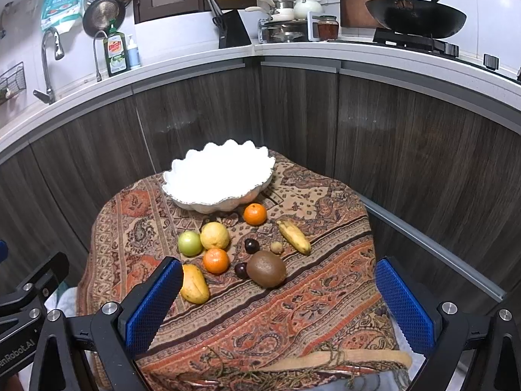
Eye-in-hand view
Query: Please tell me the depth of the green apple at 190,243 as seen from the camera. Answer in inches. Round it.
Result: 16
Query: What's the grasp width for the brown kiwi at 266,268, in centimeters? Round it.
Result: 6
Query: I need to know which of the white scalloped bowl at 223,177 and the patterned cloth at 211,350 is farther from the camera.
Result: white scalloped bowl
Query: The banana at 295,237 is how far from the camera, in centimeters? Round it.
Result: 42
